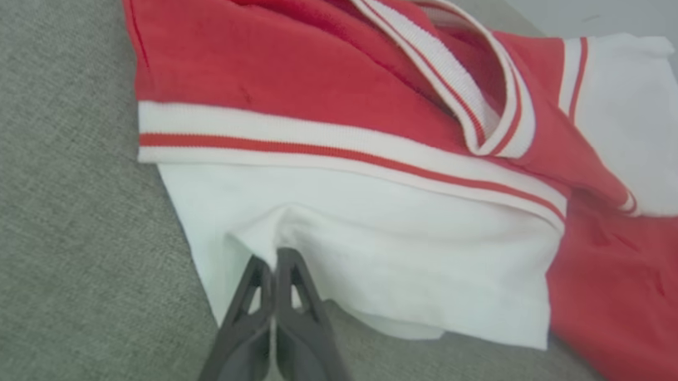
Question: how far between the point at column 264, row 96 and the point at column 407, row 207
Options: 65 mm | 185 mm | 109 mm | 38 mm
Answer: 65 mm

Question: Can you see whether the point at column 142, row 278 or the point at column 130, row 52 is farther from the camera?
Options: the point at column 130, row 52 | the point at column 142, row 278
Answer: the point at column 130, row 52

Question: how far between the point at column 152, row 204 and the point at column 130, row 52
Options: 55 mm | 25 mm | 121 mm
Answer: 55 mm

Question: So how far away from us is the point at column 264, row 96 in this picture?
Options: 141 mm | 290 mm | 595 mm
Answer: 141 mm

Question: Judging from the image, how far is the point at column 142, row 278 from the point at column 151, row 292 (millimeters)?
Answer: 5 mm

